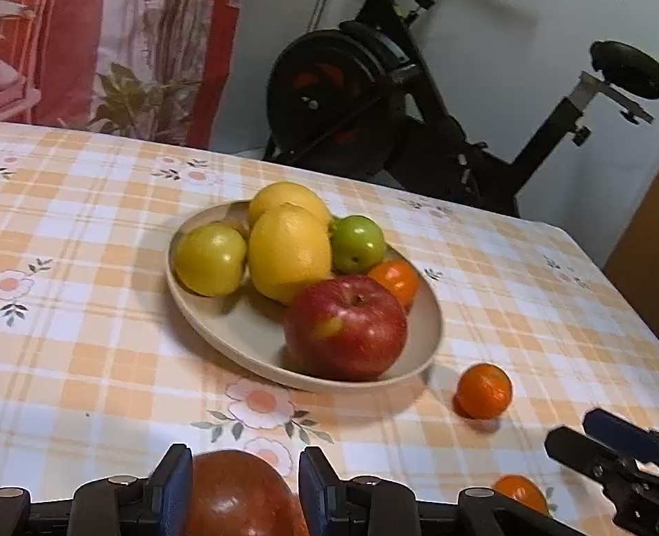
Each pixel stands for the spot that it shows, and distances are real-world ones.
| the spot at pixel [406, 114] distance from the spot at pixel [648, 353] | 103cm |
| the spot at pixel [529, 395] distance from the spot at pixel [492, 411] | 7cm |
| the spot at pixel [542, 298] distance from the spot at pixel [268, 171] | 31cm |
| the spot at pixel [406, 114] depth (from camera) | 139cm |
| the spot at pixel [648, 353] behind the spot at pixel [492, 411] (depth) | 19cm |
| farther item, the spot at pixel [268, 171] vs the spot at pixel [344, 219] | the spot at pixel [268, 171] |
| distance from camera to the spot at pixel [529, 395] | 37cm |
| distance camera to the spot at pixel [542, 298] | 50cm |
